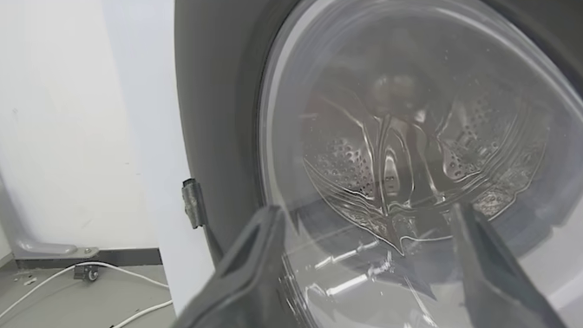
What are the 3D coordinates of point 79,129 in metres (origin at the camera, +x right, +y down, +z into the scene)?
(-0.498, -0.079, 1.127)

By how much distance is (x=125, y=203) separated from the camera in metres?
1.18

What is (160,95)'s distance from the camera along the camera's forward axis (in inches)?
16.93

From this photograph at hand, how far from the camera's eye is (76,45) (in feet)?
3.46

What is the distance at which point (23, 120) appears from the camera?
3.748 feet

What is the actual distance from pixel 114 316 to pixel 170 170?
0.74 metres

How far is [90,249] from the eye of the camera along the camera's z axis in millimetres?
1231

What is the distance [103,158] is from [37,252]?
33.1 cm

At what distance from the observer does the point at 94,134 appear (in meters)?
1.12

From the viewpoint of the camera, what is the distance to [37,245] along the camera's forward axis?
1242 millimetres

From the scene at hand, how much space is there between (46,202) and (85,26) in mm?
476

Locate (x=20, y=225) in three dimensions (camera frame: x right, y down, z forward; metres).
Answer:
(-0.709, 0.166, 1.253)

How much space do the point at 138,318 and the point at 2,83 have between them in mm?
628

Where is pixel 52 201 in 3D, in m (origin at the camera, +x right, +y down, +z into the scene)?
(-0.606, 0.100, 1.211)

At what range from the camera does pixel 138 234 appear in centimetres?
120.9

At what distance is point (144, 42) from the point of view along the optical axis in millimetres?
419
